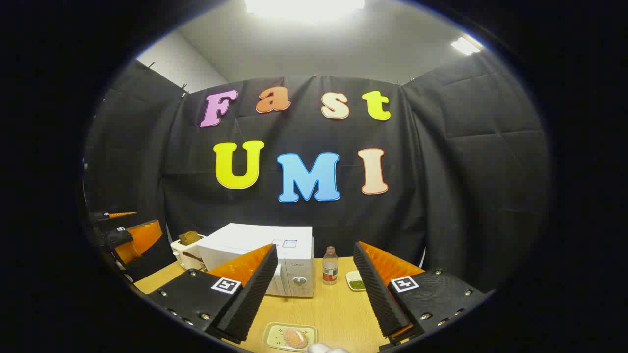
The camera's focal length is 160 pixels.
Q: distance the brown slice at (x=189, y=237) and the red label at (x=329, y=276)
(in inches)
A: 25.1 in
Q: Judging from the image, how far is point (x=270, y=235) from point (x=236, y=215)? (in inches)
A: 15.6 in
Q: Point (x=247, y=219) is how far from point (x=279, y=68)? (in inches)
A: 82.0 in
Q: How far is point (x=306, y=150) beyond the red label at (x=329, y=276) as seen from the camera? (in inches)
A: 14.4 in
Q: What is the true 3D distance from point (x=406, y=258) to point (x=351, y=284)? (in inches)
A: 20.9 in
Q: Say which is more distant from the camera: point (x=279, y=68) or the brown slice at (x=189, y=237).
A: point (x=279, y=68)
